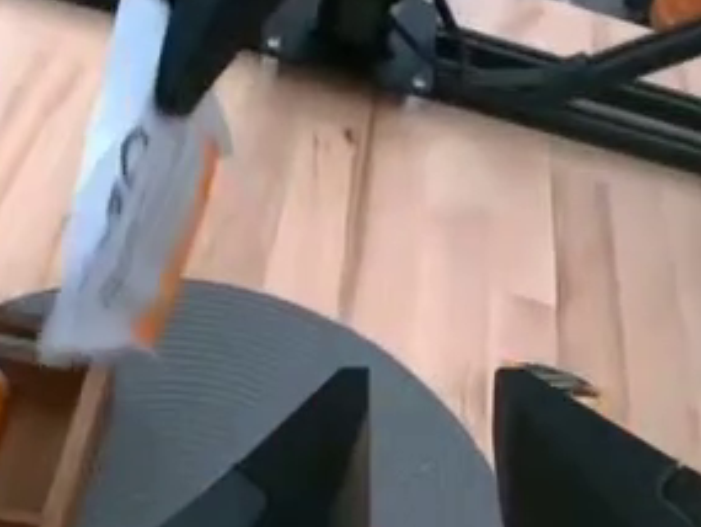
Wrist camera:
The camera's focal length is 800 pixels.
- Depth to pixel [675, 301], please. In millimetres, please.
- 538 mm.
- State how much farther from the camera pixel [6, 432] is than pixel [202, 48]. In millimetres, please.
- 221 mm.
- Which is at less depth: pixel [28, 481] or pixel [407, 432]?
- Pixel [28, 481].
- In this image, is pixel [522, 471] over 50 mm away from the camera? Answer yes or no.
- Yes.
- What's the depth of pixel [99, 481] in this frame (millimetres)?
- 376 mm.
